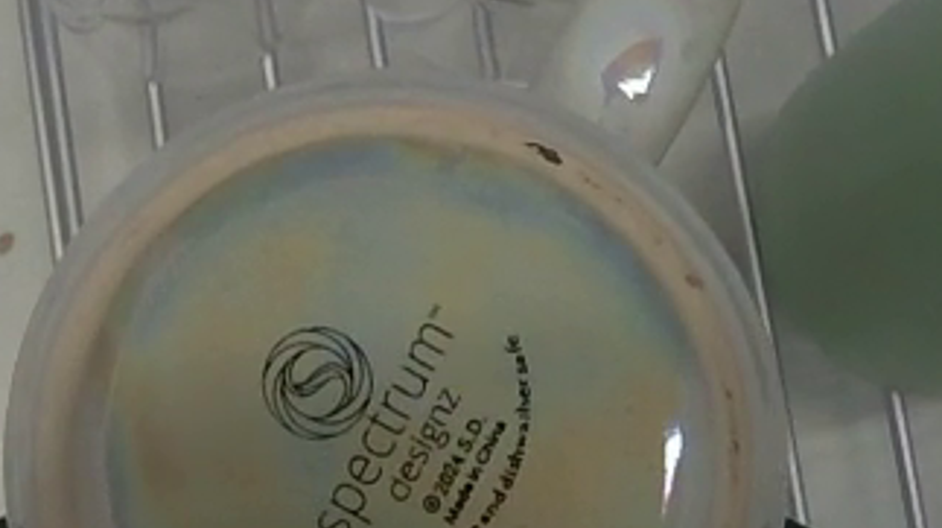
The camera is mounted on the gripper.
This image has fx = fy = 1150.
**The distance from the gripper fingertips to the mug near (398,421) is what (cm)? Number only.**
2.9

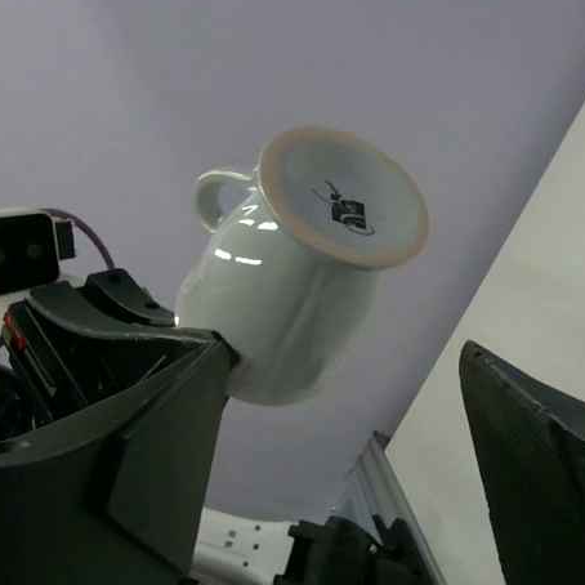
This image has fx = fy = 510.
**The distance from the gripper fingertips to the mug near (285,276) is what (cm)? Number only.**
4.0

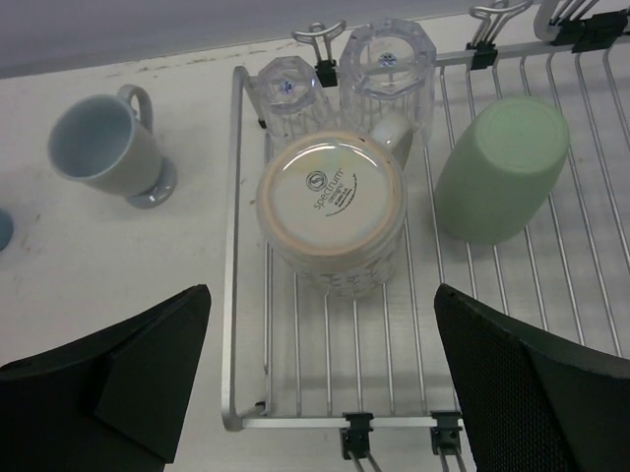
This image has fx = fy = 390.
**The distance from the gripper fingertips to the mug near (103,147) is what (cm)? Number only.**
34.1

